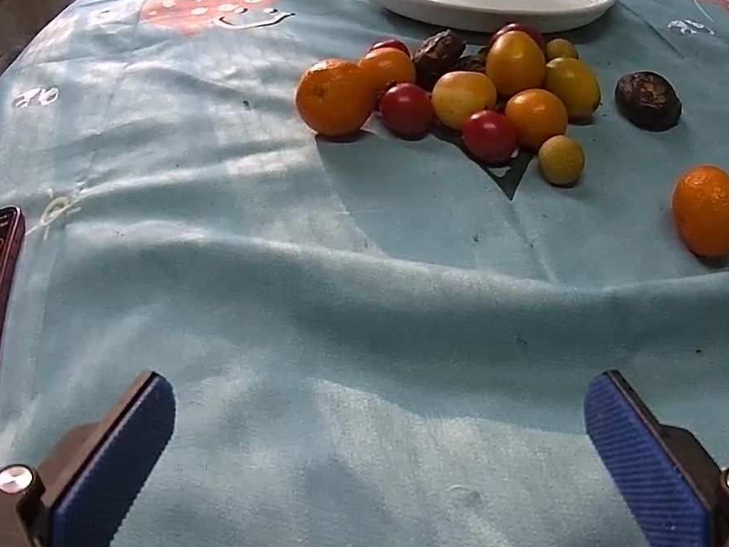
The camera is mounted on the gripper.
**Question:** From the camera's view, to catch the big orange @ (708, 207) before it topples sideways into the small red tomato @ (407, 107), put the support on its left or right side?
**Answer:** left

**Question:** Reading the photo row by row from the top, which of the big orange @ (708, 207) or the small red tomato @ (407, 107) would you reach first?
**Answer:** the small red tomato

**Question:** To slide the big orange @ (708, 207) away from the centre of the photo, which side of it should you push on, right or left?
**Answer:** left

